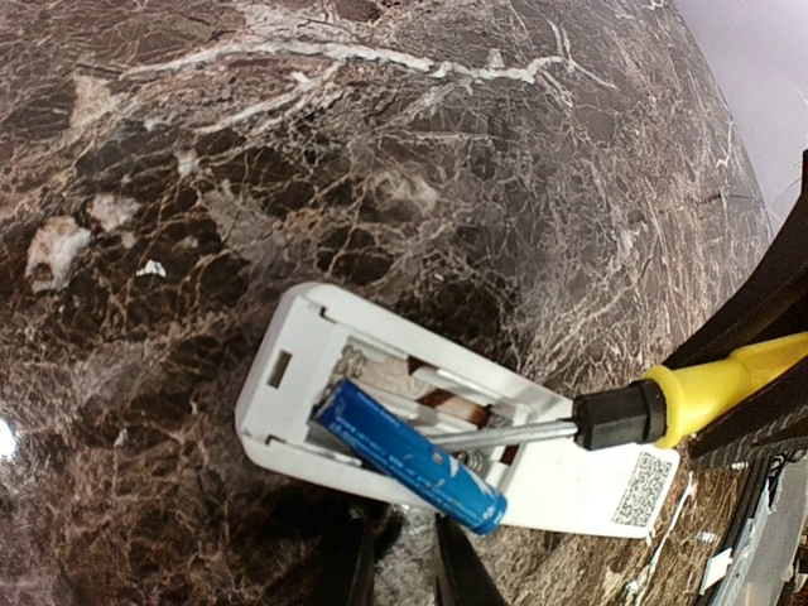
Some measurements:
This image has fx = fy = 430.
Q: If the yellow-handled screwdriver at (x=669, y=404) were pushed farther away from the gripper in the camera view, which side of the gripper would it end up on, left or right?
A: right
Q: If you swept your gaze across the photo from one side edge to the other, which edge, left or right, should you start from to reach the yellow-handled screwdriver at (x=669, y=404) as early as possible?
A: right
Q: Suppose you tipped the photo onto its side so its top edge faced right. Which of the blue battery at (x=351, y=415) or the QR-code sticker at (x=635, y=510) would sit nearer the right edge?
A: the blue battery
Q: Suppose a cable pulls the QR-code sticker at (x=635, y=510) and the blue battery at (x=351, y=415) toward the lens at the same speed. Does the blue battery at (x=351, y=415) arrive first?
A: yes
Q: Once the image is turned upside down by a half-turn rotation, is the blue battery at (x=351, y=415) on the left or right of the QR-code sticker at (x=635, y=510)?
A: right
